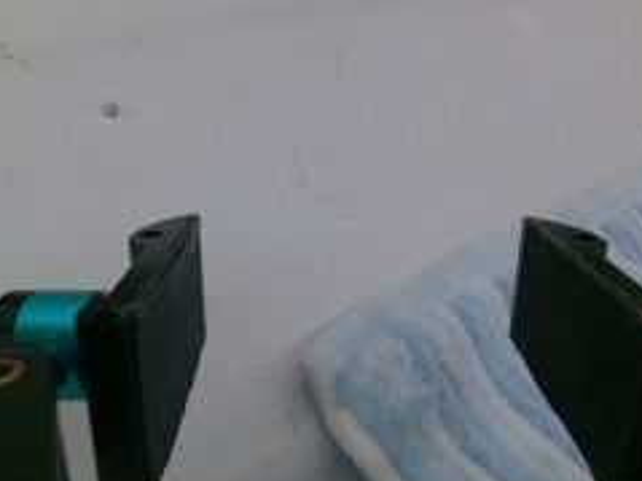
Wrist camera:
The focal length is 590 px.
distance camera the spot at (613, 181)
21.2 centimetres

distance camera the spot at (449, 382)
14.6 centimetres

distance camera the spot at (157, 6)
20.1 centimetres

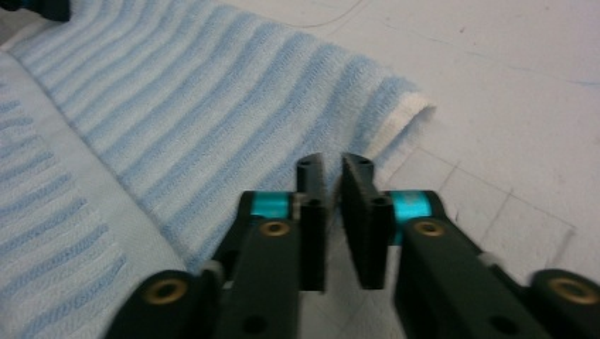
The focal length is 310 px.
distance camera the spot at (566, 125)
11.6 centimetres

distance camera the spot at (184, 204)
12.8 centimetres

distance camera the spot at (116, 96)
17.2 centimetres

